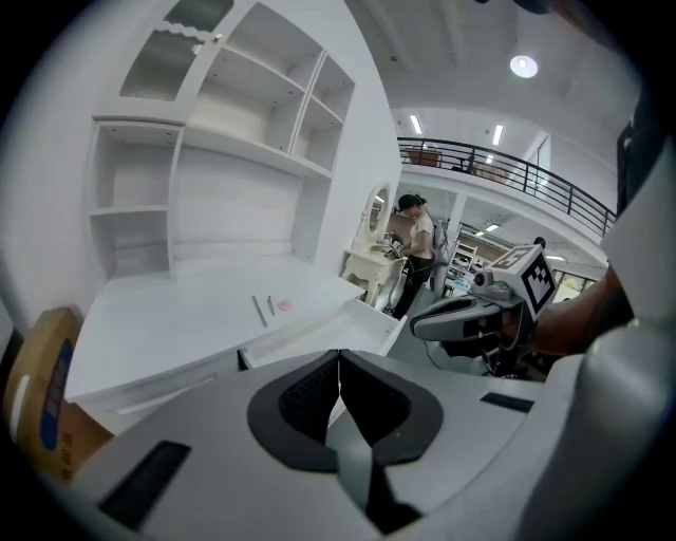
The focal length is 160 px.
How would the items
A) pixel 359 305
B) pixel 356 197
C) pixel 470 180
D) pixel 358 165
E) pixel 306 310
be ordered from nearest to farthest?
pixel 306 310
pixel 359 305
pixel 358 165
pixel 356 197
pixel 470 180

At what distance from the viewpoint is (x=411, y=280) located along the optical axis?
1.57 metres

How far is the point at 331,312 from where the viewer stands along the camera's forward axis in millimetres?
738

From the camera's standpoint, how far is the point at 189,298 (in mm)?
377

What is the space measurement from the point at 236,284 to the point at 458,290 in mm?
4484

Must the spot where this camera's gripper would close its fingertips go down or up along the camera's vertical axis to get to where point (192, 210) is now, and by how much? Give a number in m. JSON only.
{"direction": "up", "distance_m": 0.330}

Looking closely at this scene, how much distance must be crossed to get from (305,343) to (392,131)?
2311 mm

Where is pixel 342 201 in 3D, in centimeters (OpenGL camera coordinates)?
(5.3, 62.0, -131.8)

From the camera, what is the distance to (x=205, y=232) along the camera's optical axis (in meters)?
0.63

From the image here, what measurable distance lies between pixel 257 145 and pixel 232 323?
0.60m

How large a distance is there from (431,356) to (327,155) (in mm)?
2043

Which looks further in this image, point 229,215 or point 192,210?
point 229,215

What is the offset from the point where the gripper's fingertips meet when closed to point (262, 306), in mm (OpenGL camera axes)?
(-232, -51, -344)

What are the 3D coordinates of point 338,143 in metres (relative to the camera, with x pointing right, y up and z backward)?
(0.010, 0.705, -0.730)

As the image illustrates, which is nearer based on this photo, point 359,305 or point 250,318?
point 250,318

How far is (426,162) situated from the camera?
351.5 cm

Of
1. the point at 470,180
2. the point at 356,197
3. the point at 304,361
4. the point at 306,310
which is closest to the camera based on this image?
the point at 304,361

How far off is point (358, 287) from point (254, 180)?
780mm

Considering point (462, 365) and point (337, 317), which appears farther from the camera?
point (462, 365)

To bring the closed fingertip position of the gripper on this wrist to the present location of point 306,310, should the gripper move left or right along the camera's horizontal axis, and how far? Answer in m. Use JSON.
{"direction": "left", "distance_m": 0.105}

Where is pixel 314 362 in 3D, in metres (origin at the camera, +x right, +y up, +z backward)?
(-0.013, -0.053, -0.085)

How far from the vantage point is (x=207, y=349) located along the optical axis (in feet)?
0.86

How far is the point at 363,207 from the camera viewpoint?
1648 mm

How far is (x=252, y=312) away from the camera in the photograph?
0.42 m

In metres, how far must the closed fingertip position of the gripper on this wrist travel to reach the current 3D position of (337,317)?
0.64

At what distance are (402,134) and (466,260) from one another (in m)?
3.98

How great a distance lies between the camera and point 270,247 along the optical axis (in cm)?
93.3
